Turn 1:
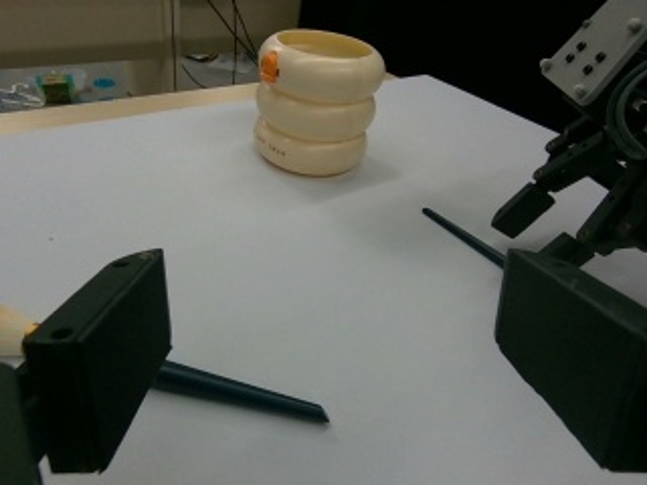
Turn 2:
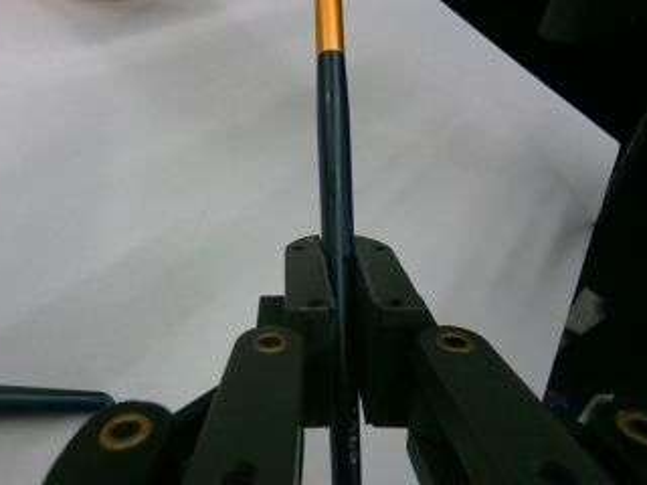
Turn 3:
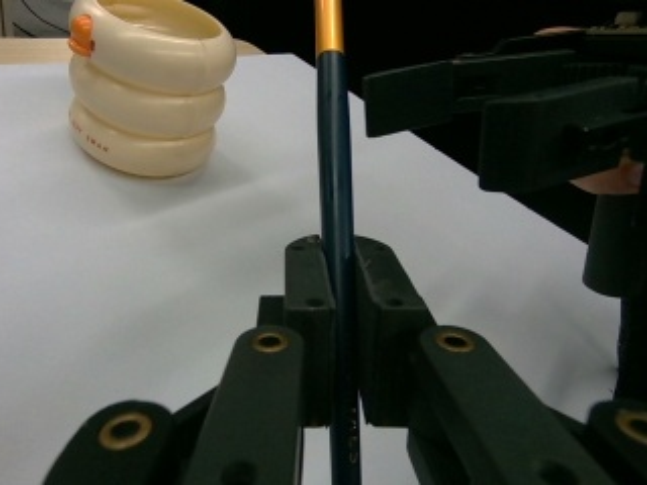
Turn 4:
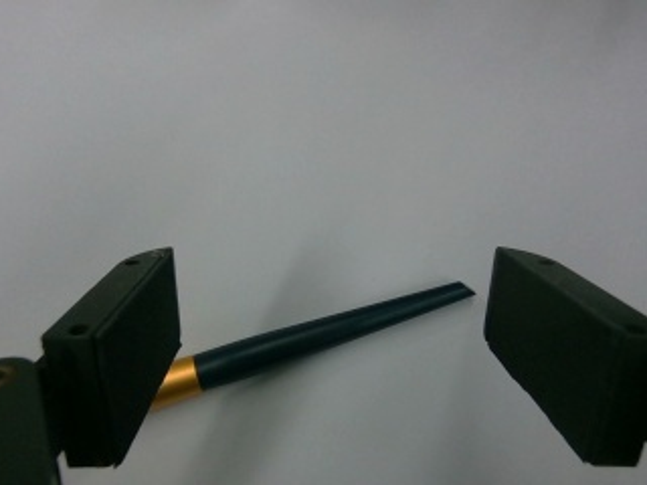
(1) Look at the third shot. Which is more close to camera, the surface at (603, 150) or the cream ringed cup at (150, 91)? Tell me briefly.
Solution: The surface at (603, 150) is closer.
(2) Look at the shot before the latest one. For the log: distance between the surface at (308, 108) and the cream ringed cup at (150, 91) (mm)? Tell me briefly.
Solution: About 257 mm apart.
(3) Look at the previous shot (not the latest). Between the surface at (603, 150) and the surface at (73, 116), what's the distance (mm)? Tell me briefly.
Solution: That's roughly 293 mm.
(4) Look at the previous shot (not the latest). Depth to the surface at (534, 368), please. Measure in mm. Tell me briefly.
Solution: Depth: 305 mm.
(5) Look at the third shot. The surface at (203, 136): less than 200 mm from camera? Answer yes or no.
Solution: no
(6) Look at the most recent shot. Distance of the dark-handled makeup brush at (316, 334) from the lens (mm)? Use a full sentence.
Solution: The camera is 149 mm from the dark-handled makeup brush at (316, 334).
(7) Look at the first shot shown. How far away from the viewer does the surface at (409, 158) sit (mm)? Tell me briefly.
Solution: I'd estimate 434 mm.
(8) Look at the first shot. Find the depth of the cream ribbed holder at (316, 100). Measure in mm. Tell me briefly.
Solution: Close to 330 mm.
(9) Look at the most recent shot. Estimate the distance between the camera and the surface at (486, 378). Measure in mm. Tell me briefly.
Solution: It's roughly 156 mm from the lens.
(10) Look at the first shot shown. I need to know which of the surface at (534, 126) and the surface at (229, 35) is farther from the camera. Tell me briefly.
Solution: I'd go with the surface at (229, 35).
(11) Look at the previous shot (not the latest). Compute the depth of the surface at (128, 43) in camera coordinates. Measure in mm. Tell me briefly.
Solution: About 235 mm.
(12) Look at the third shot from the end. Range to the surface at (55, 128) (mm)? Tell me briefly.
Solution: Its depth is about 185 mm.
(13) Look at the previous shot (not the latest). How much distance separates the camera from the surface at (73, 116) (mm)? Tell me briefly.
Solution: I'd estimate 278 mm.
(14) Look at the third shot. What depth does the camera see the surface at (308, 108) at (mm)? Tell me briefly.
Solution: 491 mm, roughly.
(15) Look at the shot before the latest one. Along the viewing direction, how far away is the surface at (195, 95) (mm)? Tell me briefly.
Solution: About 275 mm.
